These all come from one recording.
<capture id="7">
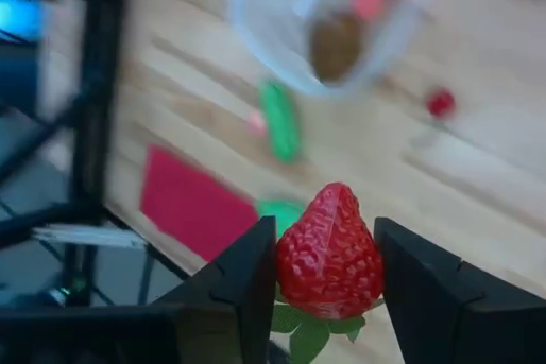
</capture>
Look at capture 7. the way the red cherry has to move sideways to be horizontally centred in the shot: left.
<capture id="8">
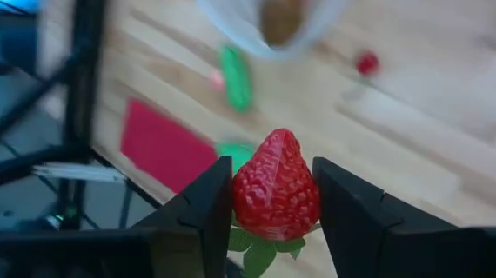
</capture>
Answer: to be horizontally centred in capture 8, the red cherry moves left.
